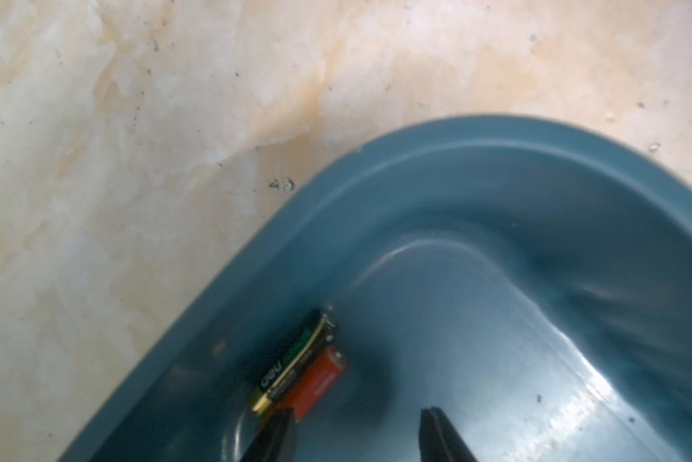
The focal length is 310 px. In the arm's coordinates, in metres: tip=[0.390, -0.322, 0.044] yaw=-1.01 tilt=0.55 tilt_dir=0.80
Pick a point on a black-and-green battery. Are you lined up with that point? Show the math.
Black-and-green battery: pixel (318, 330)
Where the gripper would land: (375, 393)
Offset right in the picture ≈ -0.019 m
Offset up in the picture ≈ 0.024 m
Picture right, in the arm's axes = (cos(yaw), sin(yaw)) = (cos(-1.01), sin(-1.01)) = (0.532, -0.847)
Picture up, in the arm's axes = (-sin(yaw), cos(yaw)) = (0.847, 0.532)
Move = offset right * picture right + offset up * picture up = -0.019 * (0.532, -0.847) + 0.024 * (0.847, 0.532) = (0.010, 0.029) m
Target = tip + move = (0.390, -0.322) + (0.010, 0.029) = (0.400, -0.293) m
Length of the move = sqrt(0.010^2 + 0.029^2) = 0.031 m
Lined up (within 0.02 m)? 0.031 >= 0.02, so no
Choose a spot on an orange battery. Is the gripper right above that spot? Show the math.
Orange battery: pixel (328, 366)
Where the gripper would land: (375, 393)
Offset right in the picture ≈ -0.016 m
Offset up in the picture ≈ 0.010 m
Picture right, in the arm's axes = (cos(yaw), sin(yaw)) = (cos(-1.01), sin(-1.01)) = (0.532, -0.847)
Picture up, in the arm's axes = (-sin(yaw), cos(yaw)) = (0.847, 0.532)
Move = offset right * picture right + offset up * picture up = -0.016 * (0.532, -0.847) + 0.010 * (0.847, 0.532) = (0.000, 0.019) m
Target = tip + move = (0.390, -0.322) + (0.000, 0.019) = (0.390, -0.303) m
Length of the move = sqrt(0.000^2 + 0.019^2) = 0.019 m
Lined up (within 0.02 m)? 0.019 < 0.02, so yes
